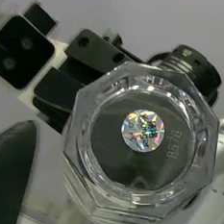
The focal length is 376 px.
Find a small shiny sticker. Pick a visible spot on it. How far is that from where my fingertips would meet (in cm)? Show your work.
Where the fingertips would meet: pixel (133, 146), depth: about 14.8 cm
Small shiny sticker: pixel (143, 130), depth: about 13.4 cm
Ahead = object depth - fingertip depth = 13.4 - 14.8 = -1.4 cm
Right of the fingertips: about 0.4 cm
Down from the fingertips: about -0.8 cm
Straight-line distance = sqrt(ahead^2 + right^2 + down^2) = sqrt((-1.4)^2 + 0.4^2 + (-0.8)^2) = 1.7 cm
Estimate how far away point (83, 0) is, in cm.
79.4
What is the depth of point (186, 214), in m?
0.869
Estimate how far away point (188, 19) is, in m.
0.805
